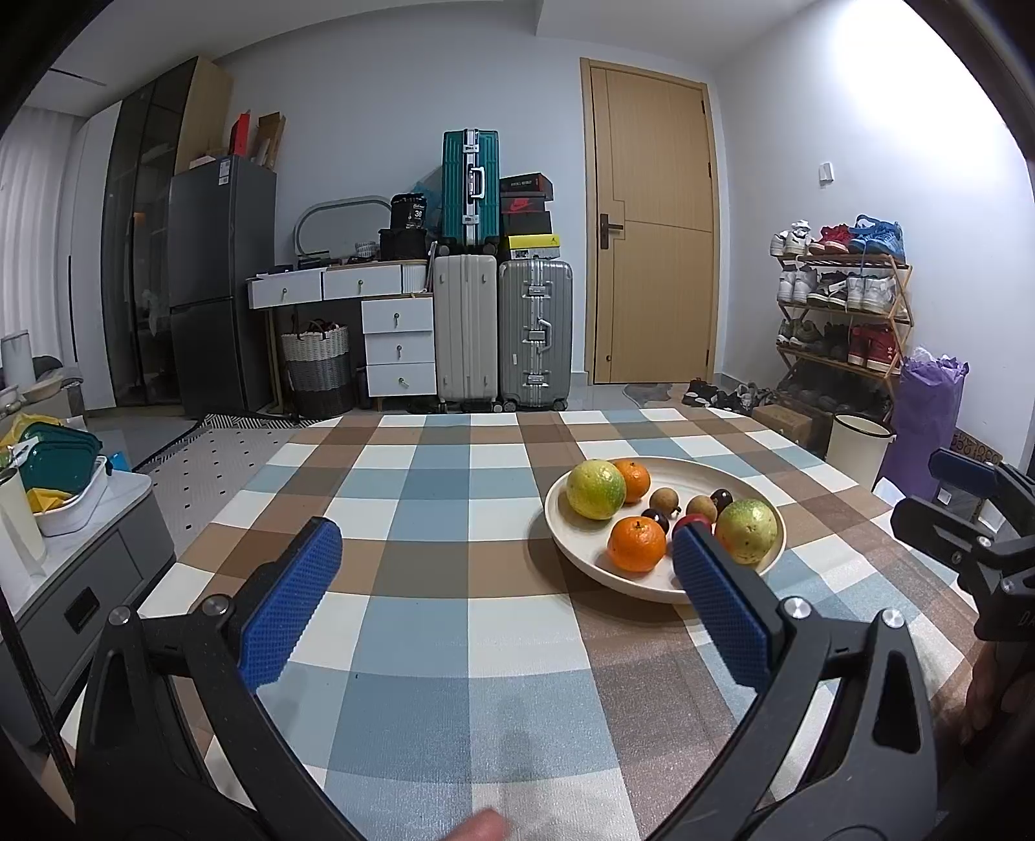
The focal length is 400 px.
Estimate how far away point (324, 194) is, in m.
2.133
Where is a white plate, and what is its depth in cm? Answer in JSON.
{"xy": [580, 538], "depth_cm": 34.7}
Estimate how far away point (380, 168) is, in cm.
210.1
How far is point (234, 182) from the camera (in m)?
1.613
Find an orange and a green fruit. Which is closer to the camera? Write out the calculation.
Orange: at (638, 538), depth ≈ 29.1 cm
Green fruit: at (594, 489), depth ≈ 35.6 cm
Comparison: 29.1 < 35.6
Closer: orange
